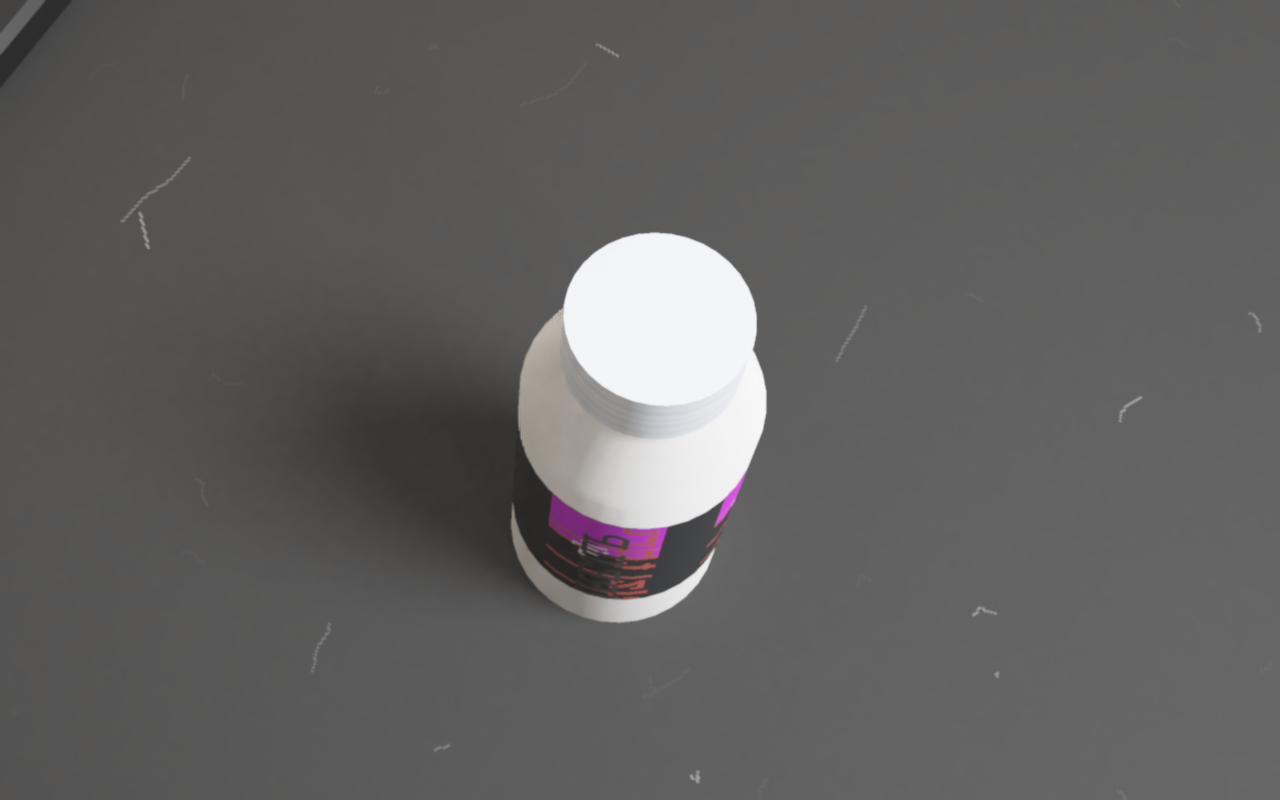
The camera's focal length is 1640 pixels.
distance from camera to the bottle located at [635, 428] (m): 0.256
the bottle located at [635, 428]_width (m): 0.041
